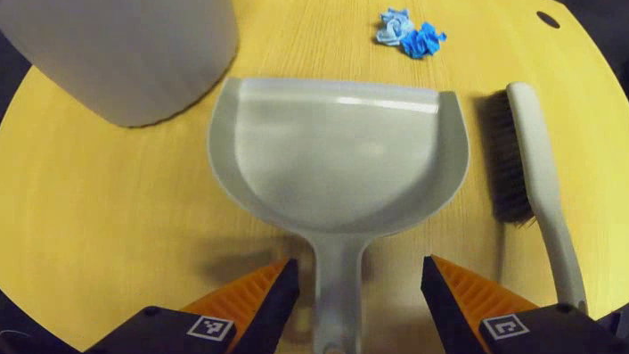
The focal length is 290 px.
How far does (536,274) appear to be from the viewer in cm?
19.5

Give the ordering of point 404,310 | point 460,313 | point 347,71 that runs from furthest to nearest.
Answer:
1. point 347,71
2. point 404,310
3. point 460,313

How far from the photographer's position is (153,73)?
0.18 metres

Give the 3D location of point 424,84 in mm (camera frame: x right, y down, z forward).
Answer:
(113, -111, 268)

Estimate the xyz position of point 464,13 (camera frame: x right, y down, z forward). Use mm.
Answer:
(209, -270, 307)

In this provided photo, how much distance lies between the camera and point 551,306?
69 mm

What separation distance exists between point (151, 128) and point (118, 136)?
4.8cm

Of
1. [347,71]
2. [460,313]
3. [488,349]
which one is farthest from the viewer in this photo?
[347,71]

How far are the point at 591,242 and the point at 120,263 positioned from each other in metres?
0.49

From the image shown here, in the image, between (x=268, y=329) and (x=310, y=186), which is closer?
(x=268, y=329)

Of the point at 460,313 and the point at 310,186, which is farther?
the point at 310,186

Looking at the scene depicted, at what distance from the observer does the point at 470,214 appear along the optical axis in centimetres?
21.9

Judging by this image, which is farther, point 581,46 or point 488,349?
point 581,46

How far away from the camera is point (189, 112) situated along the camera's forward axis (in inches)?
10.30

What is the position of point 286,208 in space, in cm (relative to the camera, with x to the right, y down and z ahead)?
(-2.2, 2.8, 22.1)

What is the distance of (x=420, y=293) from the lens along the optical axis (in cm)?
19.8

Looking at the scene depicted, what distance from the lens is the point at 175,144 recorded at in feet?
0.82

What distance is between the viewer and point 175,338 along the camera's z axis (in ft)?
0.24

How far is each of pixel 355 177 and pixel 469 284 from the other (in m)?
0.14

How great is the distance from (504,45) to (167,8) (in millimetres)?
393

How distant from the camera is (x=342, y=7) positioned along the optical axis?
31.1 cm

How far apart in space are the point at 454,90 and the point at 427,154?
107 mm

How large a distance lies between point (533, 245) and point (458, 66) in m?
0.24
